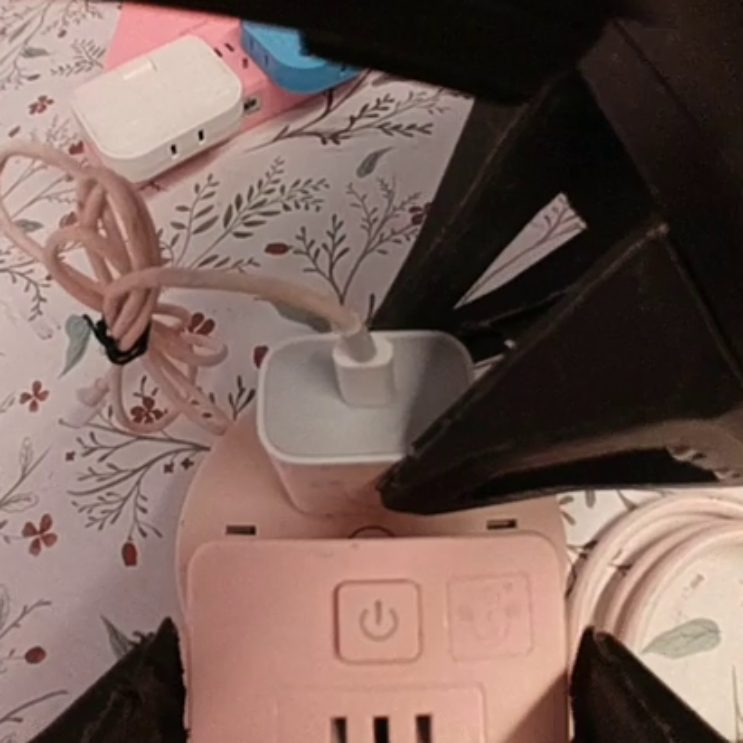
how much do we shift the wrist sideways to center the fingers on the white adapter
(in cm) Return JSON. Positive means right.
Answer:
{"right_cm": -8.8}
Tell me how much farther the gripper must advance to line up with the white adapter. (in cm) Return JSON.
Answer:
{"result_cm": 18.2}
In gripper coordinates, how is the pink cube socket offset from the fingertips in cm? Return JSON. Count right and up and forward as positive.
Answer:
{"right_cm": 0.0, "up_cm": 1.1, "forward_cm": -0.6}
Vertical offset of the white adapter w.r.t. gripper axis, tool frame. (in cm) Return JSON. Use signs: + is up.
Answer:
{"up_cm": 8.3}
